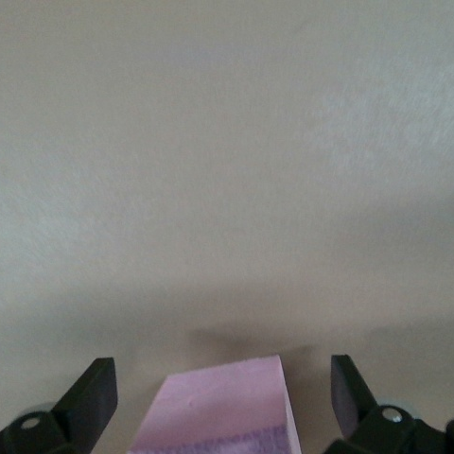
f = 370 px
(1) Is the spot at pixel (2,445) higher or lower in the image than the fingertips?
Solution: lower
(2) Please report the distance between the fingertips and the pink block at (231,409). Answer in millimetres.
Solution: 26
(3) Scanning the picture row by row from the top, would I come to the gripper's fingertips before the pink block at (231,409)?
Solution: yes
